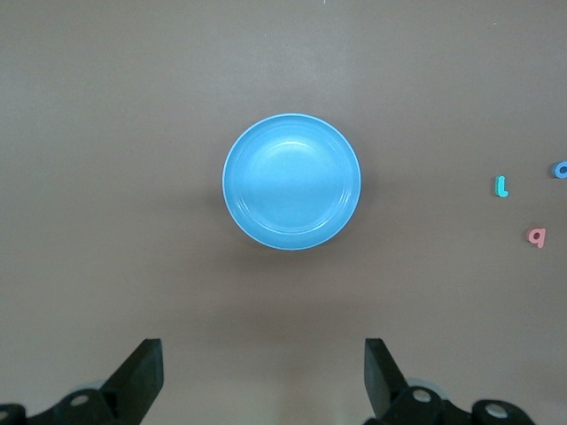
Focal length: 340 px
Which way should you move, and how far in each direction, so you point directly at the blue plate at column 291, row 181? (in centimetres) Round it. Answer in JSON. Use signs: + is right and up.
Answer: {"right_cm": 2, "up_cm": 8}
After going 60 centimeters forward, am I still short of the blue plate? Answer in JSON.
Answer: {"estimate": false}
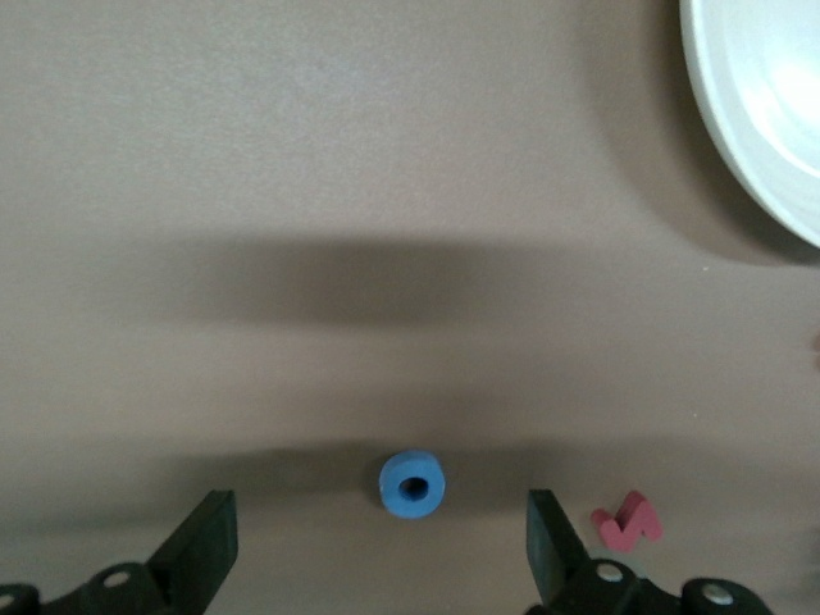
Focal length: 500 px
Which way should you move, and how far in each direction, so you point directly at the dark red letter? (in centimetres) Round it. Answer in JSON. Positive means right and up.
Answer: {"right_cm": 10, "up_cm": -3}
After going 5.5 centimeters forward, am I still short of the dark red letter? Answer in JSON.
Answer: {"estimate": false}
